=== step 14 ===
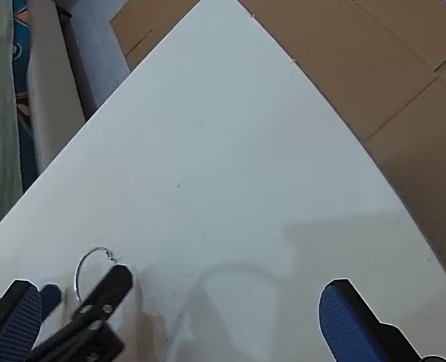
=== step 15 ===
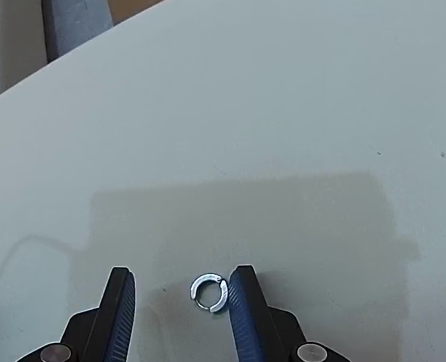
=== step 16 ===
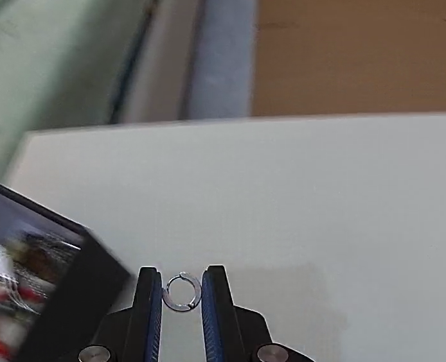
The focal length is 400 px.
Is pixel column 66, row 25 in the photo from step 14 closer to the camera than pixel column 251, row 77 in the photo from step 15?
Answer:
No
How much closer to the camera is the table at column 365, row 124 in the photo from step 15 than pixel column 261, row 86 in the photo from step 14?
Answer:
98 mm
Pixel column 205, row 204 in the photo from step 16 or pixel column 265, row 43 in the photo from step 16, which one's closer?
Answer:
Pixel column 205, row 204 in the photo from step 16
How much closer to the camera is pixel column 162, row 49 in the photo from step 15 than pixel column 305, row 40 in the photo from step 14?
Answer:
597 mm
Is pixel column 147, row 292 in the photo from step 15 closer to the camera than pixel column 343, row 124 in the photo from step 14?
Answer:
Yes
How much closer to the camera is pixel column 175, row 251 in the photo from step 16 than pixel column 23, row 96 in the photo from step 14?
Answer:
630 mm
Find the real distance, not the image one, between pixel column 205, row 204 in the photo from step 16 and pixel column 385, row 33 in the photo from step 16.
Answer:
906 mm
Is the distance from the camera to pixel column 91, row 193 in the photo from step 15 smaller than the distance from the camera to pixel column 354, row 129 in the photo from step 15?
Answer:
No
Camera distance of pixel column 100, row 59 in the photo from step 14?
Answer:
1228 mm
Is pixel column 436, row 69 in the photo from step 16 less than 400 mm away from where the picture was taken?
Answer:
No
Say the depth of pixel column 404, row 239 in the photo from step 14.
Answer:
159 mm
